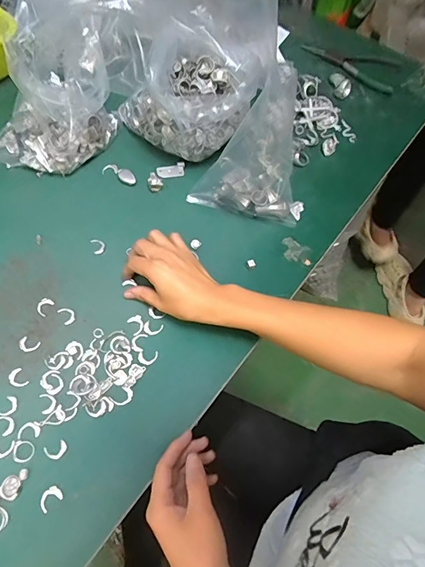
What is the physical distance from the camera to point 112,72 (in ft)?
2.03

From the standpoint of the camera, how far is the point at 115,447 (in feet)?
1.27

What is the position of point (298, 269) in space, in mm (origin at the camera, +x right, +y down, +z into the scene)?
(107, -16, 502)

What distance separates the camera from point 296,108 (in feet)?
2.07

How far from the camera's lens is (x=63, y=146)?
521 millimetres

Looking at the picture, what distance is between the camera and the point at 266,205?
52.5 centimetres

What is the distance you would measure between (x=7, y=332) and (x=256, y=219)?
33.7 cm

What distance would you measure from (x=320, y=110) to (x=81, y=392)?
0.54 meters

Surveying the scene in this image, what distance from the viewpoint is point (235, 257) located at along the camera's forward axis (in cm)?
50.6

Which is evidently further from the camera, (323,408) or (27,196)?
(323,408)

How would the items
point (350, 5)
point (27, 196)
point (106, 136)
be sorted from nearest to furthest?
point (27, 196), point (106, 136), point (350, 5)

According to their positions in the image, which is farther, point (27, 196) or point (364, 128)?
point (364, 128)

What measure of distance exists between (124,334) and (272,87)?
44.8cm

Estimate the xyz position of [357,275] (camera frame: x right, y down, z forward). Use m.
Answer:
(0.484, -0.024, 1.351)

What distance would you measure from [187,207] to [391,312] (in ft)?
3.40

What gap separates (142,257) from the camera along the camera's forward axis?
438 mm

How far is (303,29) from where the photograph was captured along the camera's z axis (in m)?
0.74

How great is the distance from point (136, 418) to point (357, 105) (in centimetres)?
58.7

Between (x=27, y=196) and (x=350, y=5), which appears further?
(x=350, y=5)

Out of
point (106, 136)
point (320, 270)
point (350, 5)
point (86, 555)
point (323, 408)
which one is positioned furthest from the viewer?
point (350, 5)

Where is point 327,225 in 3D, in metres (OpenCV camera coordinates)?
(0.151, -0.076, 0.535)

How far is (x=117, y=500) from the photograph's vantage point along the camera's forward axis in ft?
1.21

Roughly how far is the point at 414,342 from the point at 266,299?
14.4cm
